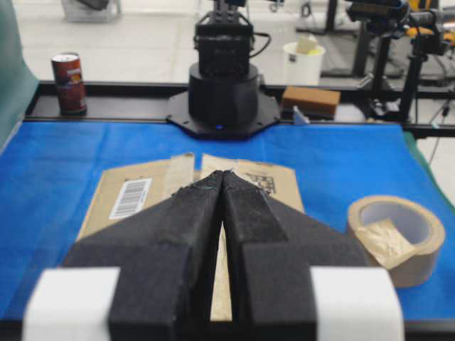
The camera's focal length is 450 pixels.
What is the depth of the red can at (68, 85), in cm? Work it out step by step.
True size ≈ 4.9 cm
Opposite edges: (56, 88), (83, 83)
Size in the image = √((83 − 56)² + (88 − 83)²) = 27 px
Distance = focal length × true size ÷ size in the image = 450 × 4.9 ÷ 27 = 81.7 cm
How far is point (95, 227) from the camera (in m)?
0.415
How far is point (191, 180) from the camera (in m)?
0.450
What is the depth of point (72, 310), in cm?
6.2
